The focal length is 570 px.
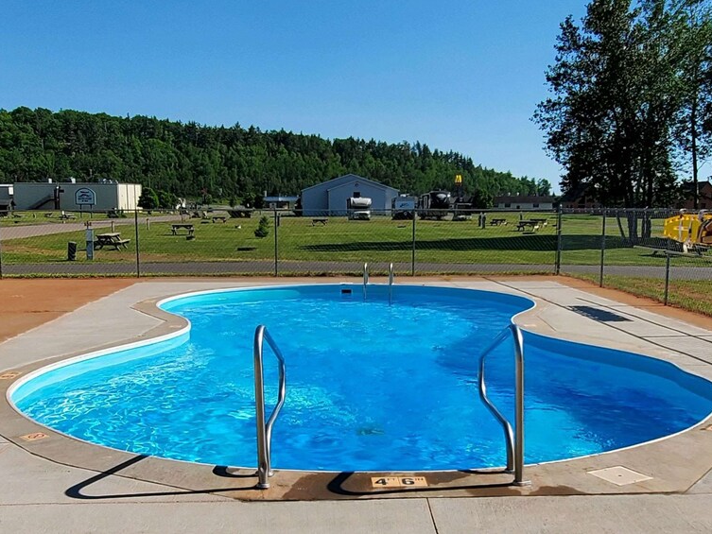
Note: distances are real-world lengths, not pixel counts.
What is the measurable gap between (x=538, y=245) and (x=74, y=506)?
2717cm

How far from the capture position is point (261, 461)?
3746 mm

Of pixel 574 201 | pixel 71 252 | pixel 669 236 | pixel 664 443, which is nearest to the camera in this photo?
pixel 664 443

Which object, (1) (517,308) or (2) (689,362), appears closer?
(2) (689,362)

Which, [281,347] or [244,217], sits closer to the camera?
[281,347]

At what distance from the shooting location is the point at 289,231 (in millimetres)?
38004

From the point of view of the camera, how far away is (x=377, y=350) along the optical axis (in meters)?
9.59

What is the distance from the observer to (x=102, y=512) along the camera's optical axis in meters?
3.37

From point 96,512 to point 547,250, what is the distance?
2446 centimetres

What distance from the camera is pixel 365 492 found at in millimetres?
3592

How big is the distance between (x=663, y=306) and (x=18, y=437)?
11.0 metres

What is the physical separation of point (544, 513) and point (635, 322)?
23.6 ft

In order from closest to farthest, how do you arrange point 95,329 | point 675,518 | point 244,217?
1. point 675,518
2. point 95,329
3. point 244,217

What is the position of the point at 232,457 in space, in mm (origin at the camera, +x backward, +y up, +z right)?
(-5670, -1881, -1214)

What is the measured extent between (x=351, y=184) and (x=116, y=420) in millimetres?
73926

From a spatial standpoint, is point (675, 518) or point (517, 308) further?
point (517, 308)

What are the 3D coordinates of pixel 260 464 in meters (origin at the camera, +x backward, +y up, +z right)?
(-3.74, -1.29, -0.62)

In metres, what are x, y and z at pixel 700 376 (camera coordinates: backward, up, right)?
(-6.28, -1.24, 3.89)

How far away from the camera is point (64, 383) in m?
7.19

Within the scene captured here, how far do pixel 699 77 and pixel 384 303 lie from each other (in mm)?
24377

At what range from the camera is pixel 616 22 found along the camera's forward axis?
2803cm

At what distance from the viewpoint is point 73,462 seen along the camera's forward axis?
414cm

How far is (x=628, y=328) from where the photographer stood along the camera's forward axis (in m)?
9.01
